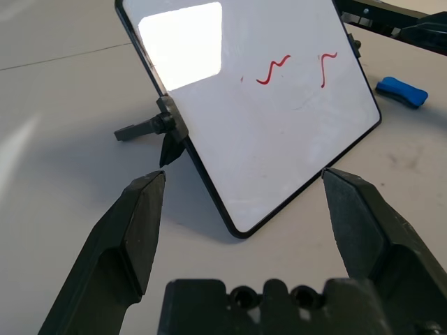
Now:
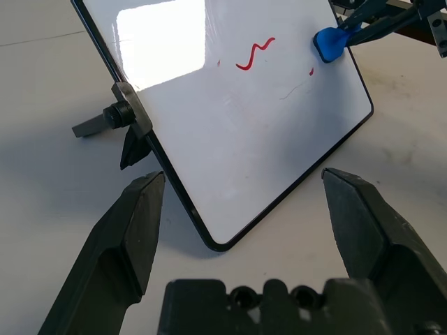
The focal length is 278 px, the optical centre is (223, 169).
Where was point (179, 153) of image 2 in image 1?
[209, 154]
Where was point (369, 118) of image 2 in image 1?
[377, 127]
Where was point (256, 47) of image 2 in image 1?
[274, 64]
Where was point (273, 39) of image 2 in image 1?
[289, 56]
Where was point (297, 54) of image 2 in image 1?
[310, 69]
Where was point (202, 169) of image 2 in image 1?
[228, 168]
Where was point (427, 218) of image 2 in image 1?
[426, 217]
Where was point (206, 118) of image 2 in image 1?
[231, 126]
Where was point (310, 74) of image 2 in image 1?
[322, 86]
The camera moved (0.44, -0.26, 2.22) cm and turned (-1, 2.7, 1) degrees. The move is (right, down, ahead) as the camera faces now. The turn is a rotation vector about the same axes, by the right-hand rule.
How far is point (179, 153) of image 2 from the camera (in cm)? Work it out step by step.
Same point in image 1: (209, 154)
Lens distortion: small
Corrected for the turn = (209, 154) rotated by (1, -2.7, -1) degrees = (195, 149)
Parallax in x = 195 - 179 = 16 px
Pixels from centre = 195 - 223 = -28 px
Depth = (focal length * move right - pixels from centre * move ahead) / parallax = (278 * 0.44 - (-28) * 2.22) / 16 = (122.32 - (-62.16)) / 16 = 184.48 / 16 = 11.5 cm
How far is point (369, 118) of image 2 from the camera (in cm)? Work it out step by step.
Same point in image 1: (377, 127)
Lens distortion: small
Corrected for the turn = (377, 127) rotated by (1, -2.7, -1) degrees = (360, 121)
Parallax in x = 360 - 369 = -9 px, too small to triangulate
Depth by eye: about 21.2 cm
